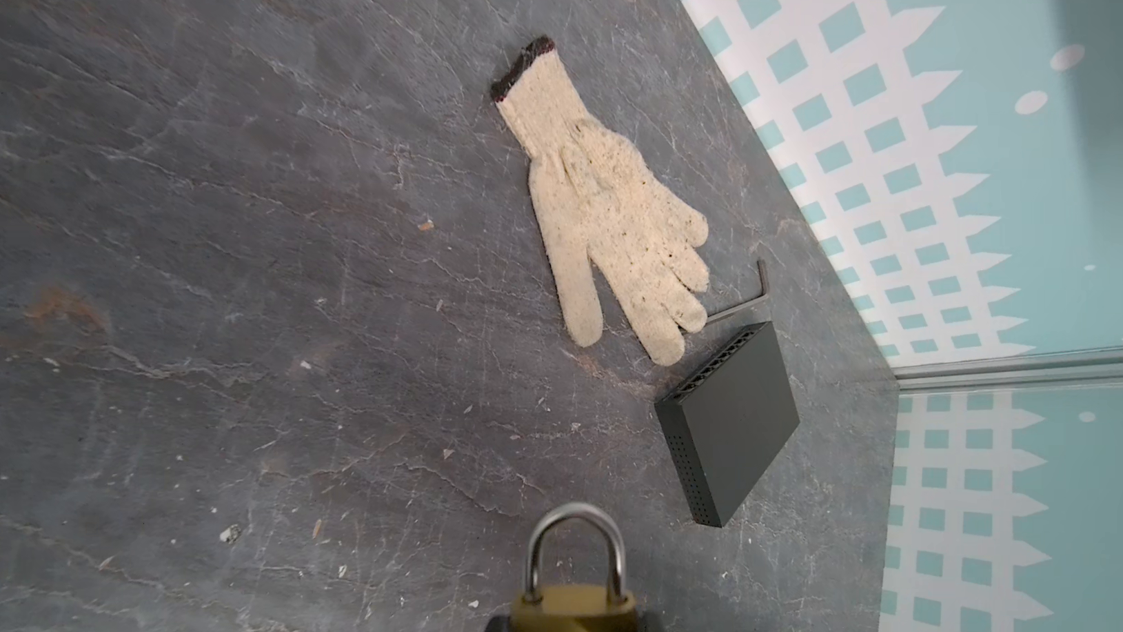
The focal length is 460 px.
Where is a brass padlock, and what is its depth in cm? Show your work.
Pixel: (574, 624)
Opposite edges: (511, 623), (636, 623)
Size in pixels = 636 - 511 = 125 px
True size ≈ 2.3 cm
Depth = focal length × true size / size in pixels = 460 × 2.3 / 125 = 8.5 cm
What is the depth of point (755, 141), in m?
0.48
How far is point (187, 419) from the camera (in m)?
0.18
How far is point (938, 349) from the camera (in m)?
0.70
